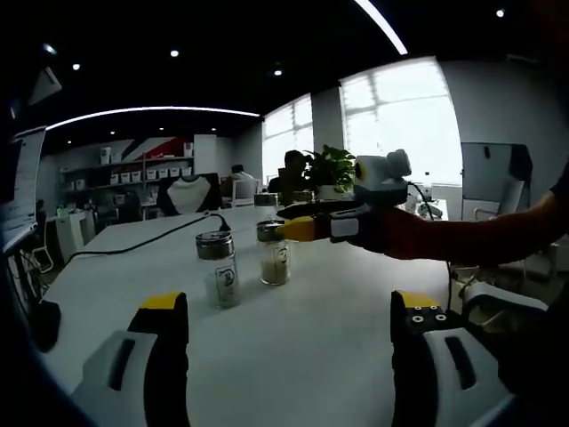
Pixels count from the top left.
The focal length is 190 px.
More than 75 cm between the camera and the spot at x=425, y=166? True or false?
true
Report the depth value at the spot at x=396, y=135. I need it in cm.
205.7 cm
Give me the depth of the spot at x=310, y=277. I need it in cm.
27.9 cm
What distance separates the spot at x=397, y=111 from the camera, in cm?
195.1 cm
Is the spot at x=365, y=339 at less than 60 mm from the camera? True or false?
false
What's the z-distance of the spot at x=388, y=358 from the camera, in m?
0.106 m
